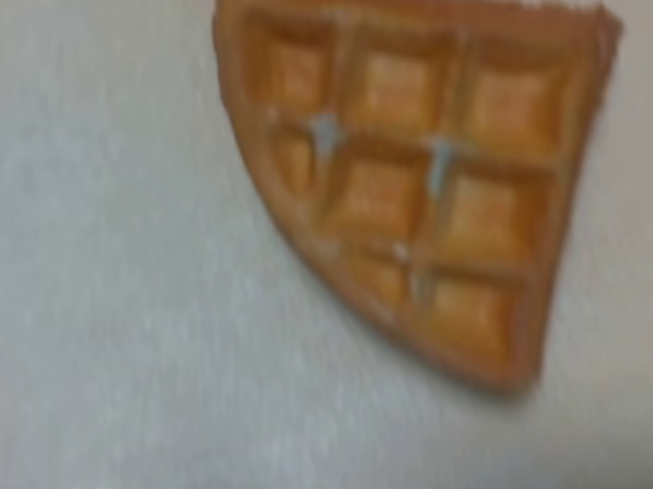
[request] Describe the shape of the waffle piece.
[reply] It is a wedge like a quarter circle, with one curved edge and two fairly straight ones.
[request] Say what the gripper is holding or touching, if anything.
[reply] Nothing that can be seen
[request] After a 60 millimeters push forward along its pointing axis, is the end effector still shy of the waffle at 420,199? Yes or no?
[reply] yes
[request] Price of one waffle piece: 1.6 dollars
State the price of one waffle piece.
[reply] One waffle piece costs 1.6 dollars.
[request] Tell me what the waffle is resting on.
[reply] A plain pale grey surface
